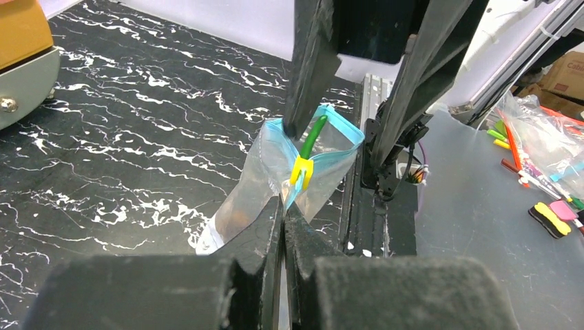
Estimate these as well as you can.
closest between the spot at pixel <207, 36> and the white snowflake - white snowflake not visible
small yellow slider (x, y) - <299, 169>
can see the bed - no
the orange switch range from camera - not in the image
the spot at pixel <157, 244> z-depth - 0.399 metres
